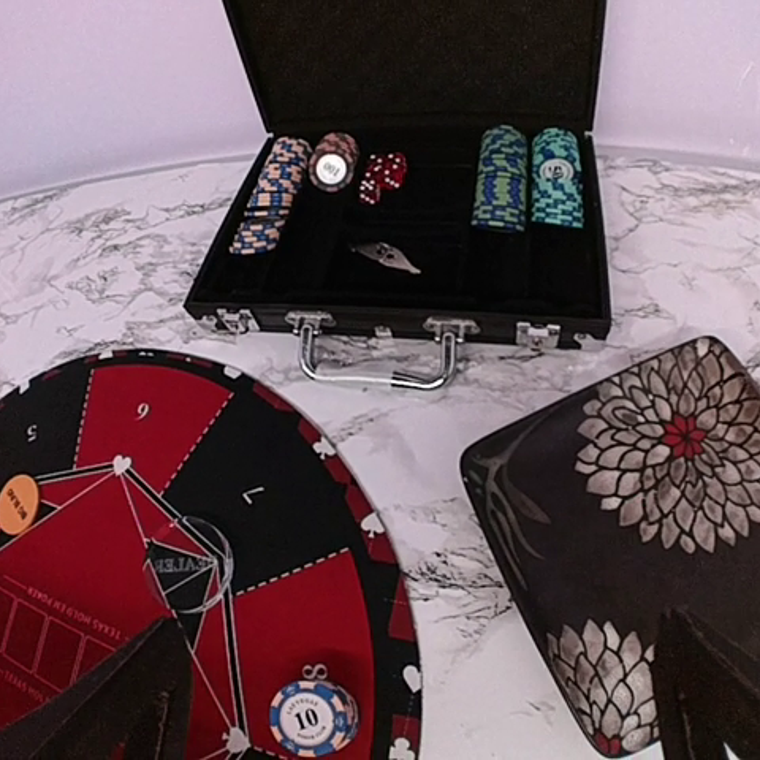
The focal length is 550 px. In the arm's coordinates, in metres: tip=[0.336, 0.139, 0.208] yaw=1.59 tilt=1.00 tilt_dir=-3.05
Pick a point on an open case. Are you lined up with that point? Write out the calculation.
Open case: pixel (415, 64)
Going straight down, the gripper lands at: (463, 665)
Offset right in the image: about -0.009 m
Offset up in the image: about 0.423 m
Image right, in the arm's axes = (cos(yaw), sin(yaw)) = (cos(1.59), sin(1.59)) = (-0.019, 1.000)
Image up, in the arm's axes = (-sin(yaw), cos(yaw)) = (-1.000, -0.019)
Move = offset right * image right + offset up * image up = -0.009 * (-0.019, 1.000) + 0.423 * (-1.000, -0.019) = (-0.423, -0.017) m
Goal = tip + move = (0.336, 0.139) + (-0.423, -0.017) = (-0.087, 0.122) m
Distance to move = sqrt((-0.423)^2 + (-0.017)^2) = 0.423 m
Lined up (within 0.02 m)? 0.423 >= 0.02, so no
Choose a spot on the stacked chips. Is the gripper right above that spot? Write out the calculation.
Stacked chips: pixel (502, 178)
Going straight down, the gripper lands at: (463, 665)
Offset right in the image: about 0.049 m
Offset up in the image: about 0.323 m
Image right, in the arm's axes = (cos(yaw), sin(yaw)) = (cos(1.59), sin(1.59)) = (-0.019, 1.000)
Image up, in the arm's axes = (-sin(yaw), cos(yaw)) = (-1.000, -0.019)
Move = offset right * image right + offset up * image up = 0.049 * (-0.019, 1.000) + 0.323 * (-1.000, -0.019) = (-0.324, 0.043) m
Goal = tip + move = (0.336, 0.139) + (-0.324, 0.043) = (0.012, 0.182) m
Distance to move = sqrt((-0.324)^2 + 0.043^2) = 0.327 m
Lined up (within 0.02 m)? 0.327 >= 0.02, so no
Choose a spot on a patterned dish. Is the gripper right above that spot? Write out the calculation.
Patterned dish: pixel (668, 507)
Going straight down, the gripper lands at: (463, 665)
Offset right in the image: about 0.123 m
Offset up in the image: about 0.078 m
Image right, in the arm's axes = (cos(yaw), sin(yaw)) = (cos(1.59), sin(1.59)) = (-0.019, 1.000)
Image up, in the arm's axes = (-sin(yaw), cos(yaw)) = (-1.000, -0.019)
Move = offset right * image right + offset up * image up = 0.123 * (-0.019, 1.000) + 0.078 * (-1.000, -0.019) = (-0.080, 0.122) m
Goal = tip + move = (0.336, 0.139) + (-0.080, 0.122) = (0.256, 0.261) m
Distance to move = sqrt((-0.080)^2 + 0.122^2) = 0.146 m
Lined up (within 0.02 m)? 0.146 >= 0.02, so no
